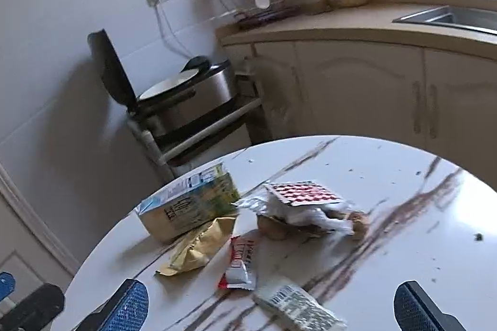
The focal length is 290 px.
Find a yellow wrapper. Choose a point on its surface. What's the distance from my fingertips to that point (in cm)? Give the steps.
Where the fingertips would meet: at (271, 281), depth ≈ 12.9 cm
Yellow wrapper: at (201, 244), depth ≈ 30.6 cm
Forward = object depth − fingertip depth = 30.6 − 12.9 = 17.7 cm
Right of the fingertips ≈ -7.3 cm
Down from the fingertips ≈ 1.1 cm
Distance = √(forward² + right² + down²) = √(17.7² + (-7.3)² + 1.1²) = 19.2 cm
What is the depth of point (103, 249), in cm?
39.1
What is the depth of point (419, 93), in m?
0.599
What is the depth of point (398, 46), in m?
0.563
